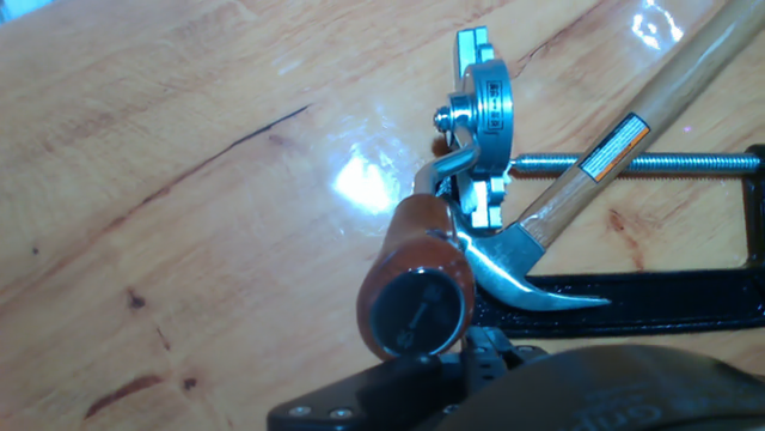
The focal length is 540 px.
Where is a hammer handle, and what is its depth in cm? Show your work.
Pixel: (708, 53)
Edges: (631, 102), (663, 132)
Apparent span = sqrt((663 - 631)**2 + (132 - 102)**2) = 44 px
Physical span ~ 3.2 cm
Distance = focal length * physical span / apparent span = 540 * 3.2 / 44 = 39.3 cm
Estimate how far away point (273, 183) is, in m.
0.42
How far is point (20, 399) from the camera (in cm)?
40.2
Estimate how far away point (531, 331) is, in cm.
39.8
